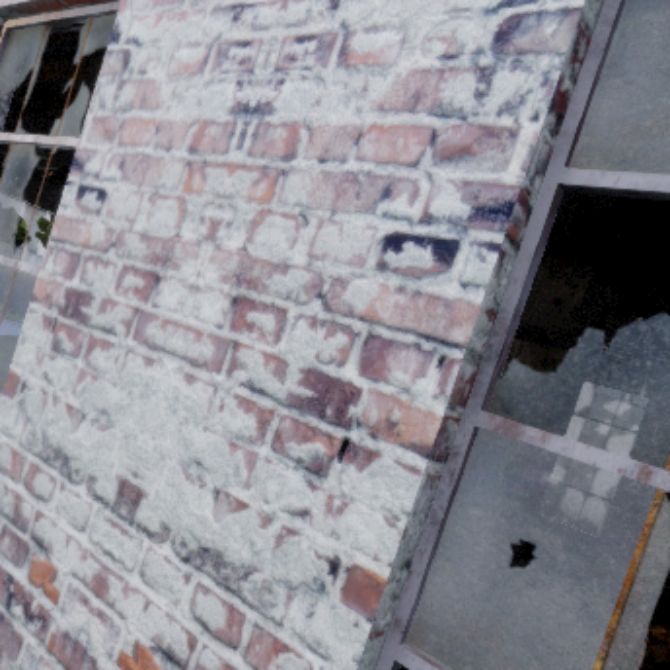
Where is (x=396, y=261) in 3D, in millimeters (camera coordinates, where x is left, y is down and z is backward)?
(-203, -224, -2058)

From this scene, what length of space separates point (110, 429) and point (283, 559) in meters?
1.15

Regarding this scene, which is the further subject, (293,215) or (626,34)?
(626,34)

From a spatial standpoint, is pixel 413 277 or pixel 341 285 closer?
pixel 413 277

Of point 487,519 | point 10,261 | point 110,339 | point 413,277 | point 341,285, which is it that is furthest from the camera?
point 487,519

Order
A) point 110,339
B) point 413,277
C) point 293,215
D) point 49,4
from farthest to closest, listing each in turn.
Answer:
point 49,4
point 110,339
point 293,215
point 413,277

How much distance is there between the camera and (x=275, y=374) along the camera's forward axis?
225cm

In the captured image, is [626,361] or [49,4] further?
[626,361]

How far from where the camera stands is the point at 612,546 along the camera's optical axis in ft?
30.9

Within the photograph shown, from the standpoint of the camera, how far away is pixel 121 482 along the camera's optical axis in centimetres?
263

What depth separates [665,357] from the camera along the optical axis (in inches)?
296

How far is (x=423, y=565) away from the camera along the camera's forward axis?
73.2 inches

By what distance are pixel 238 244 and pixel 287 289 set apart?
35 cm

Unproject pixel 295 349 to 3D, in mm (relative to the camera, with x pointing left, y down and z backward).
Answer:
(138, 64, -2227)

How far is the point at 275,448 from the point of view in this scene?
2168 millimetres

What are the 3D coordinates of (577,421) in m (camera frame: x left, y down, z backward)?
(-9.17, 3.35, -23.00)

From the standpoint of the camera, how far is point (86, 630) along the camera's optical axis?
2545mm

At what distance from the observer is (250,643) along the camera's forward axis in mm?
2025

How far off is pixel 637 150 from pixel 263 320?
3005mm

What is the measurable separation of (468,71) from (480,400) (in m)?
1.04

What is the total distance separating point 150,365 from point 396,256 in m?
1.23

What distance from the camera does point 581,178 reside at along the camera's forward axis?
189 centimetres

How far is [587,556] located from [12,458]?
12.4 m
